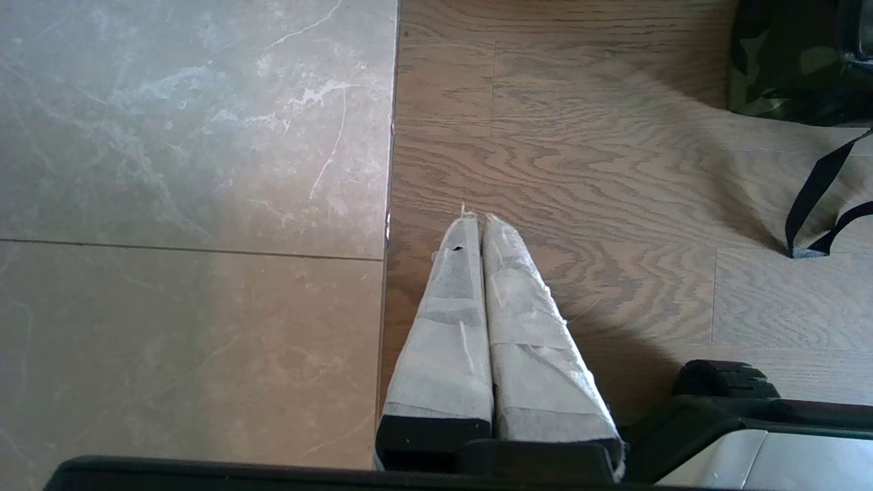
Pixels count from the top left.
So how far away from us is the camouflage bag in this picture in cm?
Roughly 44.7 centimetres.
